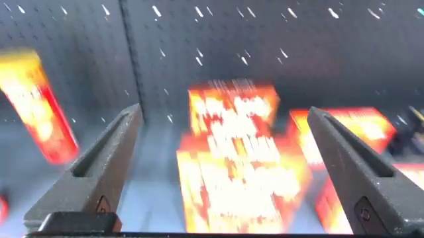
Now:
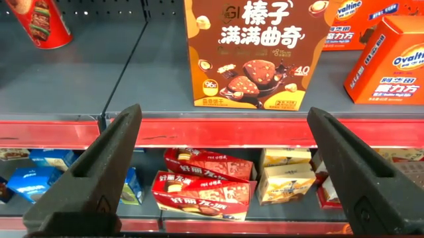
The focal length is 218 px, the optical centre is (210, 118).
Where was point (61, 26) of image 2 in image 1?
[71, 142]
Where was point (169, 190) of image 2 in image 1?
out of view
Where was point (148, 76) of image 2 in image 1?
[148, 196]
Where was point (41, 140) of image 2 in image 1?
out of view
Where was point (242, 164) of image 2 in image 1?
out of view
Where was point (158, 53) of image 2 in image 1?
[157, 168]
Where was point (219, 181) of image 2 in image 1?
out of view
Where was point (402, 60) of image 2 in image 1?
hidden
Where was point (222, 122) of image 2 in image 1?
out of view
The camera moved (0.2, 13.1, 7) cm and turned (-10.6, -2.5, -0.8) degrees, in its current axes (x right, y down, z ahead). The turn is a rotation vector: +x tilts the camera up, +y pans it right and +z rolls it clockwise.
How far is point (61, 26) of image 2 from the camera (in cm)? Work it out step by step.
Match in image 1: (71, 142)
Lens distortion: small
With the camera's turn undone = (71, 142) rotated by (10.6, 2.5, 0.8) degrees = (84, 100)
Disparity in y = 100 - 26 = 74 px
Pixels from centre = 100 - 118 = -18 px
Depth = (focal length * move down - pixels from centre * move ahead) / disparity = (218 * 13.1 - (-18) * 7) / 74 = (2855.8 - (-126)) / 74 = 2981.8 / 74 = 40.3 cm
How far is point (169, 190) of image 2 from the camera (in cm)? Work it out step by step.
Match in image 1: out of view, so can't triangulate
Depth by eye: about 52.1 cm
